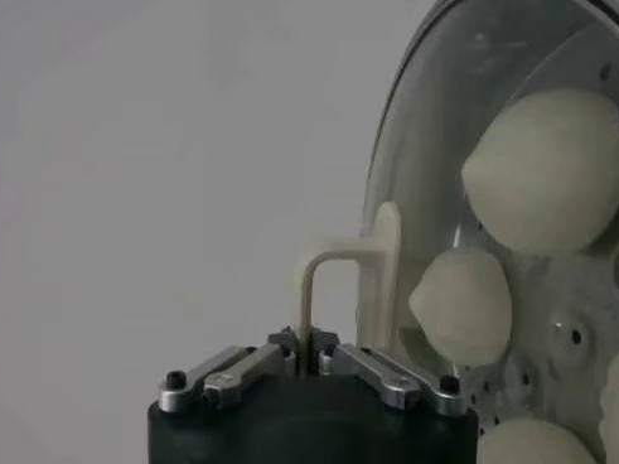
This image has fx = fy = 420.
The estimated depth of the point at x=154, y=72 from the camera is 18.7 in.
The camera is separated from the point at x=192, y=44 by 18.7 in.
From the viewpoint of this photo, the point at x=272, y=93 is 19.4 in away.
Seen from the camera, the point at x=323, y=117 lies at a depth of 19.8 in.
Straight-line distance, the point at x=96, y=338 to the point at x=323, y=117: 15.9 in.
The distance between the lens and the point at x=48, y=240 is 19.4 in.
Relative to the camera, the point at x=217, y=296 sits at a depth of 20.8 in.
